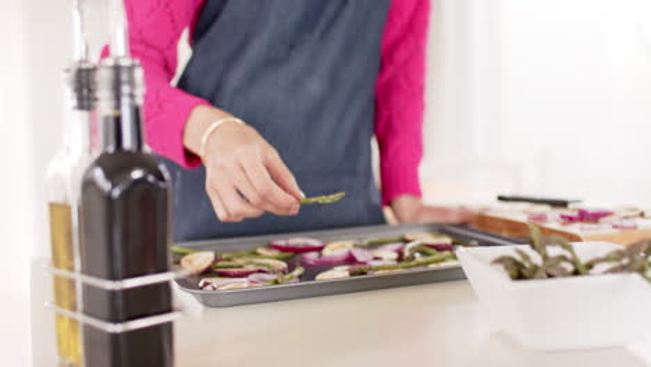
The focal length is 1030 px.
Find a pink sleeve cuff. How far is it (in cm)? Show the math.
Pixel: (171, 127)
Edges: (170, 89), (175, 161)
Span in the image = √((175 - 170)² + (161 - 89)²) = 72 px
True span ≈ 8.8 cm
Distance from the camera = focal length · true span / span in the image = 1030 · 8.8 / 72 = 125.9 cm
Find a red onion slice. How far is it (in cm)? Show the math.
Pixel: (298, 245)
Edges: (270, 245), (324, 245)
Span in the image = 324 - 270 = 54 px
True span ≈ 6.6 cm
Distance from the camera = focal length · true span / span in the image = 1030 · 6.6 / 54 = 125.9 cm
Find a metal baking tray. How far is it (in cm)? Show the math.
Pixel: (333, 285)
Edges: (177, 282), (511, 243)
Span in the image = √((511 - 177)² + (282 - 243)²) = 336 px
True span ≈ 34.5 cm
Distance from the camera = focal length · true span / span in the image = 1030 · 34.5 / 336 = 105.8 cm
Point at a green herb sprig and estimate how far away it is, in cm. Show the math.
Pixel: (323, 199)
Edges: (299, 202), (345, 195)
Span in the image = √((345 - 299)² + (202 - 195)²) = 47 px
True span ≈ 5.4 cm
Distance from the camera = focal length · true span / span in the image = 1030 · 5.4 / 47 = 118.3 cm
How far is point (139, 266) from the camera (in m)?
0.785
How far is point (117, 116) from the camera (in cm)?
78.5
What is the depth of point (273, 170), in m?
1.163
